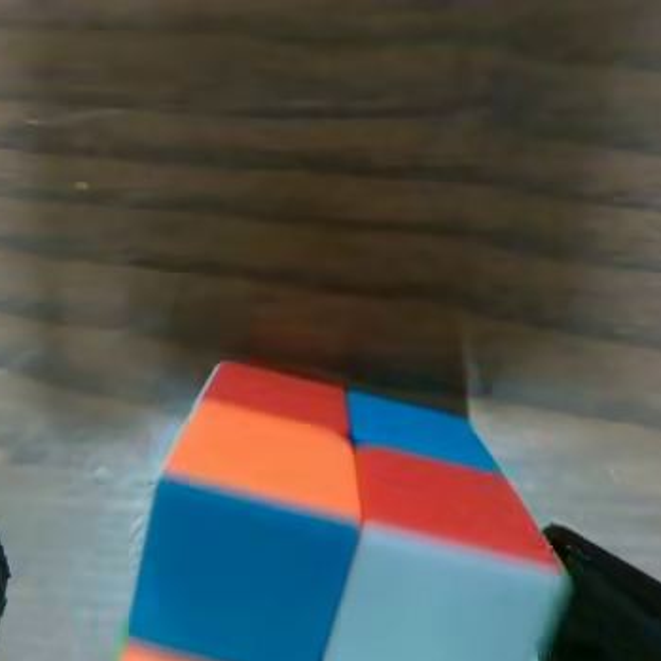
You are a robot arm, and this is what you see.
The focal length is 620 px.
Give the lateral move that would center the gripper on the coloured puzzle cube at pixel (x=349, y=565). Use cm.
1.2 right
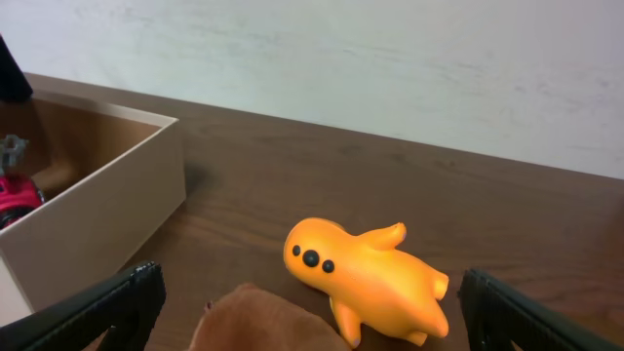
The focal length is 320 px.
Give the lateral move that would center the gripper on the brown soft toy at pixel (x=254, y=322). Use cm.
3.3 left
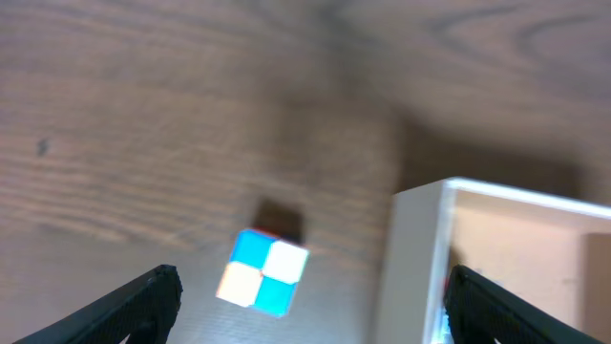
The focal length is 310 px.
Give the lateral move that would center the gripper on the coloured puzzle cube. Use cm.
3.2 left
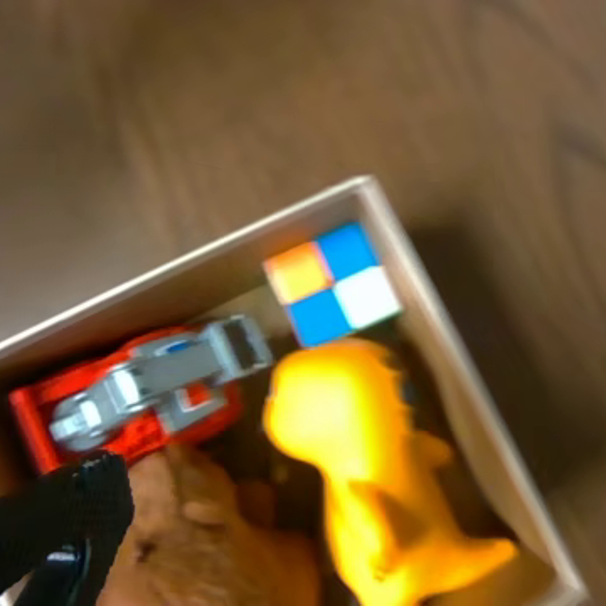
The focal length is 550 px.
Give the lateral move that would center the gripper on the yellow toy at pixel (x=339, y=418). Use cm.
1.8 left
